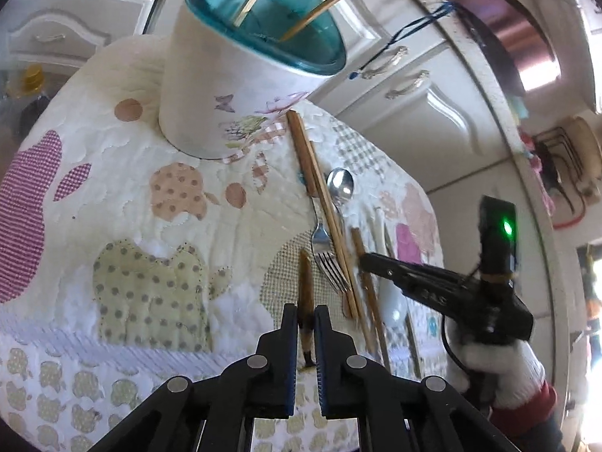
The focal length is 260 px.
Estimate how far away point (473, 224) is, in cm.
64.6
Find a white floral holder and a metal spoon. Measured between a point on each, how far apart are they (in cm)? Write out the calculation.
White floral holder: at (223, 92), depth ≈ 12.1 cm
Metal spoon: at (340, 186), depth ≈ 26.8 cm
Difference across the image ≈ 8.8 cm
Depth difference = 26.8 − 12.1 = 14.7 cm
Total distance = √(difference across the image² + depth difference²) = √(8.8² + 14.7²) = 17.1 cm
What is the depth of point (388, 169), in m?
0.377
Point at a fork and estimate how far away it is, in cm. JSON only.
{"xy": [326, 250], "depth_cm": 24.8}
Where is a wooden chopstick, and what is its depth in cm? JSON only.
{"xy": [305, 288], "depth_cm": 14.9}
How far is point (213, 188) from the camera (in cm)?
18.9
